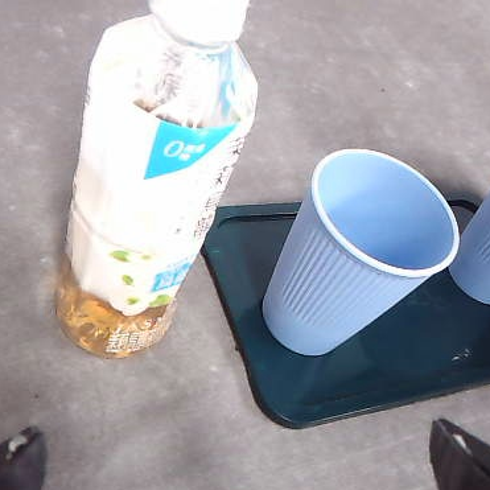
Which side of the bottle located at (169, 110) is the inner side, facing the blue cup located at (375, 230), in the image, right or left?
right

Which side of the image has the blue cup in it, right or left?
right

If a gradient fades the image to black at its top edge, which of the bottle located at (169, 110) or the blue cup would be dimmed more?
the bottle

